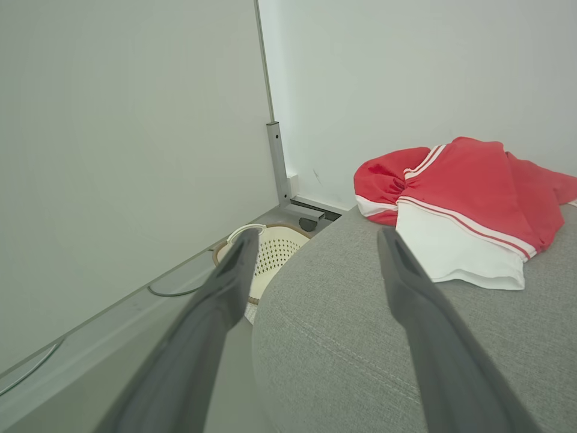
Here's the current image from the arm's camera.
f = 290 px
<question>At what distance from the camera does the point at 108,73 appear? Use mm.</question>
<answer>Approximately 621 mm.</answer>
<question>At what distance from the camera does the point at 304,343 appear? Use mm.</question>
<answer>Approximately 294 mm.</answer>
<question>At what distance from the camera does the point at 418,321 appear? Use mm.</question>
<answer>Approximately 72 mm.</answer>
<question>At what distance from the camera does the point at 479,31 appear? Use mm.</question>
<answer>Approximately 593 mm.</answer>
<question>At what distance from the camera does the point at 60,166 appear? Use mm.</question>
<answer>Approximately 595 mm.</answer>
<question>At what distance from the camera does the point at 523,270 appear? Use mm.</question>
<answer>Approximately 271 mm.</answer>
